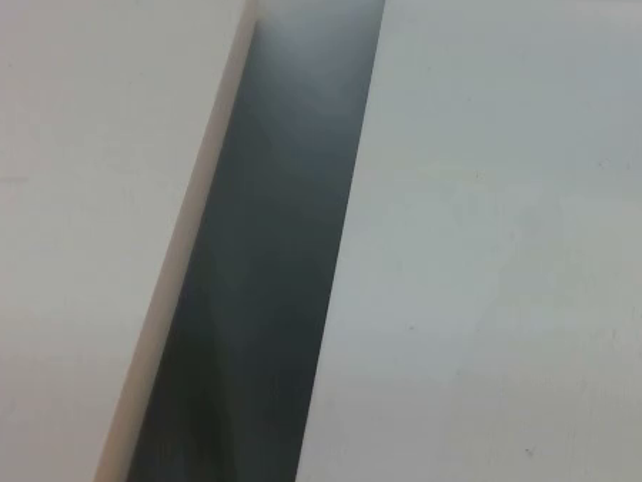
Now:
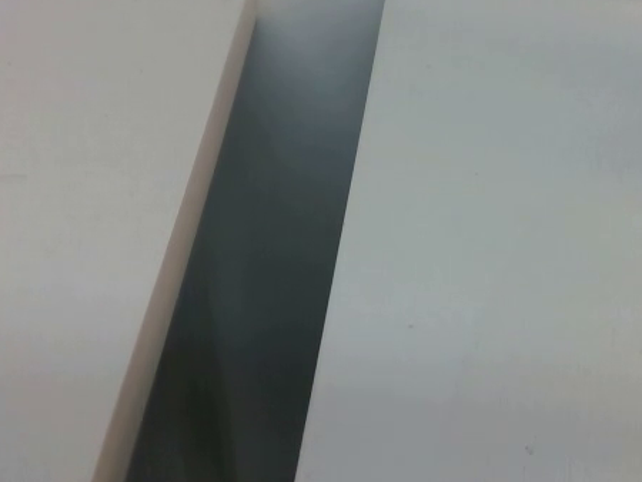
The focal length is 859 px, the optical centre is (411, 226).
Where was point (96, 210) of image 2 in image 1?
[95, 213]
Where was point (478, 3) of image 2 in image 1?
[478, 5]
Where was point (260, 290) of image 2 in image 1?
[261, 293]
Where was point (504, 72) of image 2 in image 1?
[504, 73]
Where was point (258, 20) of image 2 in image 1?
[259, 24]
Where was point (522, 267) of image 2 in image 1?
[522, 269]
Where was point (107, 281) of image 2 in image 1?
[107, 284]
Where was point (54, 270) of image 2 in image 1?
[54, 273]
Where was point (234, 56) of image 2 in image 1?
[234, 59]
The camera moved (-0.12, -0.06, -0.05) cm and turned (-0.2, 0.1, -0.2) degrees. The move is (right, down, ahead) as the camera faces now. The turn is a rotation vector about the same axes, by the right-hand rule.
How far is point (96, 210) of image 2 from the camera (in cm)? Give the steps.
Match in image 1: (95, 213)
Lens distortion: small
With the camera's turn undone = (95, 213) rotated by (0.2, -0.1, 0.2) degrees = (93, 209)
Shift in x = 93 - 96 = -3 px, too small to triangulate
Depth ~ 41.0 cm
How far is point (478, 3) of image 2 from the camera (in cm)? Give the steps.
Match in image 1: (478, 5)
Lens distortion: small
With the camera's turn undone = (478, 5) rotated by (0.2, -0.1, 0.2) degrees = (477, 2)
Shift in x = 477 - 478 = -1 px, too small to triangulate
Depth ~ 59.3 cm
